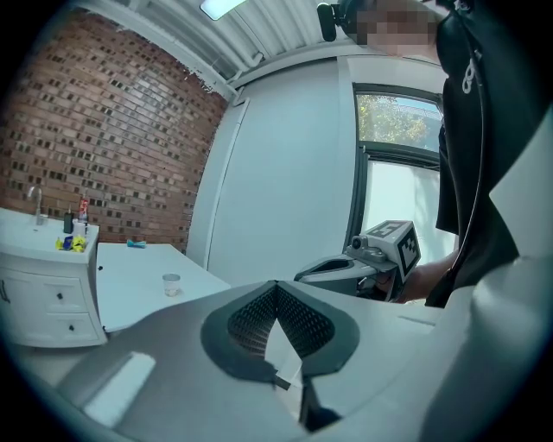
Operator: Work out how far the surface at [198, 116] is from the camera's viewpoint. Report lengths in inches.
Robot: 40.2 in or so.
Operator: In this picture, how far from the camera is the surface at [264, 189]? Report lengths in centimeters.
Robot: Close to 82.4 cm.
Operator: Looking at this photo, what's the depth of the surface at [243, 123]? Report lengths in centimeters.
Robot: About 105.7 cm from the camera.
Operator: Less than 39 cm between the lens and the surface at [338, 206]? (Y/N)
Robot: N
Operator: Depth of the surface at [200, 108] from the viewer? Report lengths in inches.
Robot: It's 39.8 in away.
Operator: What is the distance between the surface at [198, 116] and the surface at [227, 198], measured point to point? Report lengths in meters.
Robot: They're about 0.992 m apart.
